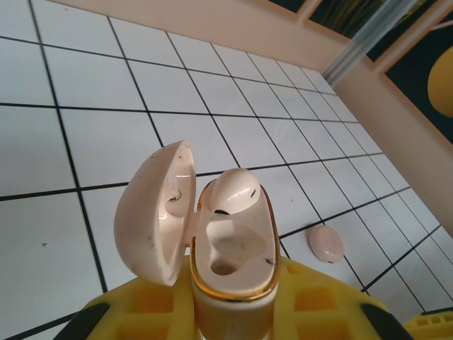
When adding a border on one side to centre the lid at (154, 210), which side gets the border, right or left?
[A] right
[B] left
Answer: [B]
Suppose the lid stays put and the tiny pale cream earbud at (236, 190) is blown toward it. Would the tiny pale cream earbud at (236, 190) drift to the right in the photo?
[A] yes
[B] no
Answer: [B]
